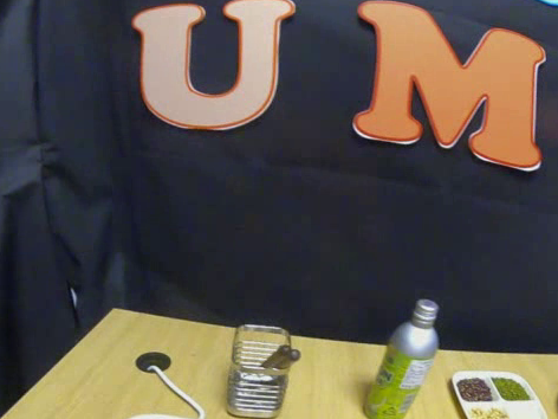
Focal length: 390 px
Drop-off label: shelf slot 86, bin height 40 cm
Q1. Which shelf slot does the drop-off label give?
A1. Slot 86

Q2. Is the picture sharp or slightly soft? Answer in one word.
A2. Soft

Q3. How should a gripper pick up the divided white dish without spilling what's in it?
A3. Grip it gently by the rim and keep it level while lifting slowly.

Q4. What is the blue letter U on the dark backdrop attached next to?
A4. The letter U is orange rather than blue, and it hangs to the left of a letter M.

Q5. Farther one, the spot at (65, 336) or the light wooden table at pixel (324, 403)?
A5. spot at (65, 336)

